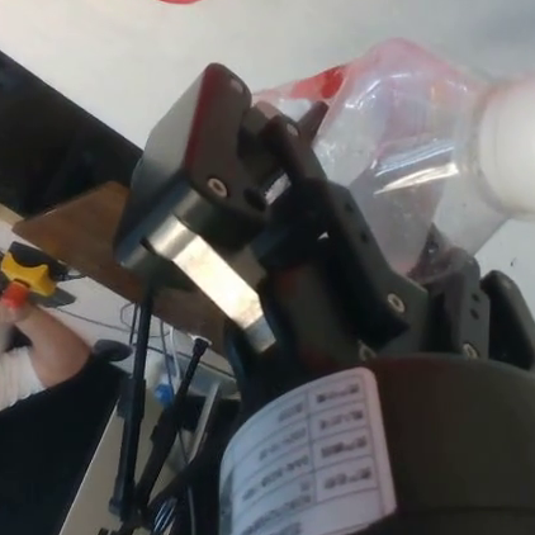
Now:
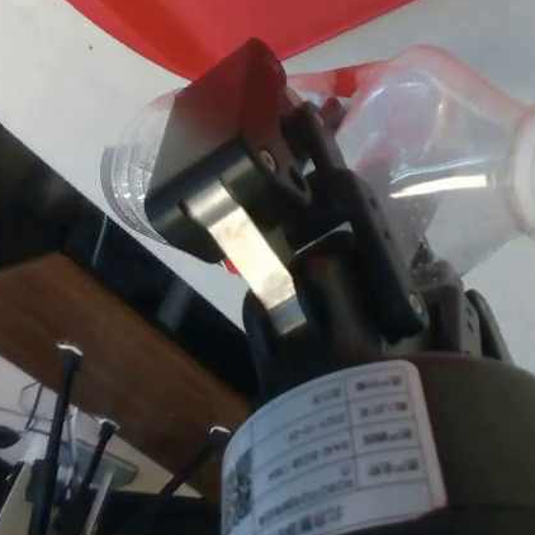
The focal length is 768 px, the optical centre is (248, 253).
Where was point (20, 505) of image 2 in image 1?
hidden
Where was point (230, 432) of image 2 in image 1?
hidden
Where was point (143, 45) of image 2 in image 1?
out of view
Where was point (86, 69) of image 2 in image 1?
out of view
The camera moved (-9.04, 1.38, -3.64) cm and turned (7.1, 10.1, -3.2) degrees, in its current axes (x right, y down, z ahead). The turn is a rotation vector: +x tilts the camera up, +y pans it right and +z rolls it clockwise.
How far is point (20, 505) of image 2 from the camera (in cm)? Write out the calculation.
Match in image 1: hidden, so can't triangulate
Depth by eye: about 135.8 cm
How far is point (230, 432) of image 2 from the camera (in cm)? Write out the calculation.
Match in image 1: hidden, so can't triangulate
Depth by eye: about 116.4 cm
